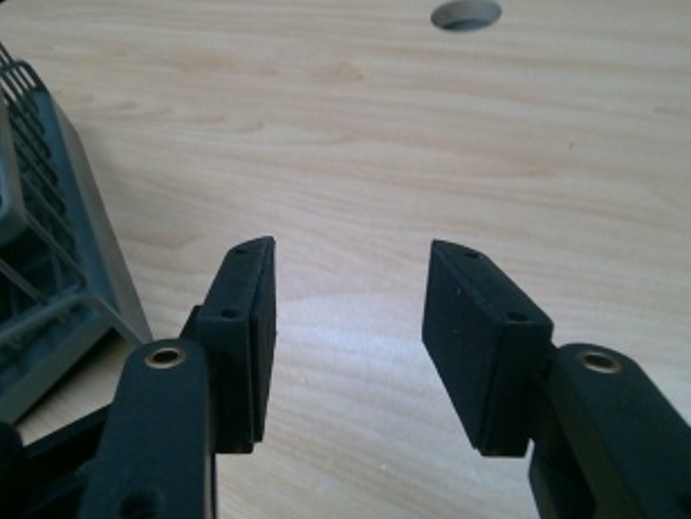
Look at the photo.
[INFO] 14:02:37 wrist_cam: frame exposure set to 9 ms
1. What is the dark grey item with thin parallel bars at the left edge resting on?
It is resting on the light wood-grain surface.
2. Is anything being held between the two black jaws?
No, the space between the jaws is empty.
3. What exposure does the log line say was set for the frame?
9 ms
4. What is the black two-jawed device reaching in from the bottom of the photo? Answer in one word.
Gripper
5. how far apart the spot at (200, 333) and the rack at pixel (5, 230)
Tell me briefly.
They're about 11.4 centimetres apart.
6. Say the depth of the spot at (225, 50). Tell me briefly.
Somewhere near 39.1 centimetres.
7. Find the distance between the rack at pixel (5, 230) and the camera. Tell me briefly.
Somewhere near 14.6 centimetres.
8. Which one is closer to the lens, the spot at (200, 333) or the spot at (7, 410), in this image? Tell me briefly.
The spot at (200, 333) sits closer.
